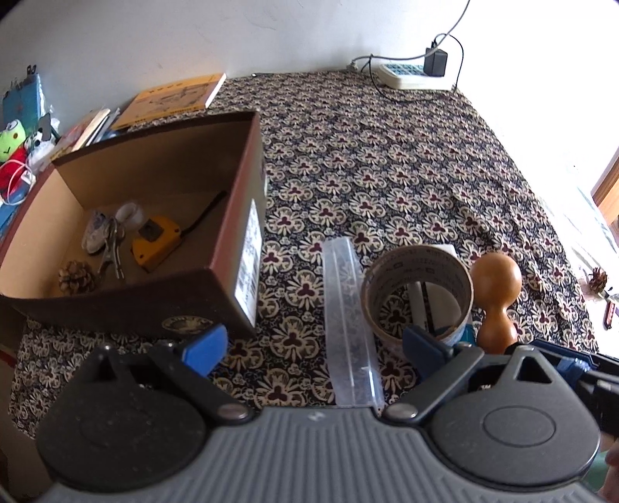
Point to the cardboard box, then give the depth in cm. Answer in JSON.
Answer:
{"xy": [155, 248], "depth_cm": 27.7}

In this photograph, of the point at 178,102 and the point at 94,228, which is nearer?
the point at 94,228

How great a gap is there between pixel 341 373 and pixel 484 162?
1.292 ft

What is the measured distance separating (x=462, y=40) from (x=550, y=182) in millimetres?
426

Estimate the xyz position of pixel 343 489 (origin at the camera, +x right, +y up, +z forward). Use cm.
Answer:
(0.4, -3.9, 3.7)

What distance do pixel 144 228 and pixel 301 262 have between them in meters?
0.187

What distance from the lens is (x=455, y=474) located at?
37 millimetres

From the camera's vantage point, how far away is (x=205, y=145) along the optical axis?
0.971ft

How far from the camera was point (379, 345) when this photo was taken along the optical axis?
9.49 inches

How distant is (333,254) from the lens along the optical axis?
9.44 inches

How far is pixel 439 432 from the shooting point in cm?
4.9

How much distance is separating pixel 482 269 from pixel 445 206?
12.8cm

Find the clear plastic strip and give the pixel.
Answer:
(350, 329)

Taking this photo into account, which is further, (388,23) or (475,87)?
(475,87)

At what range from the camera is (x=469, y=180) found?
36.3cm

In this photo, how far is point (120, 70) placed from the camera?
1.646 ft

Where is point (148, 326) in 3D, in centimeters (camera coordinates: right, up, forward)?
(-14.4, -5.8, 20.7)

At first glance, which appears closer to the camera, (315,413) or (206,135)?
(315,413)

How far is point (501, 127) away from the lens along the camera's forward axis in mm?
689
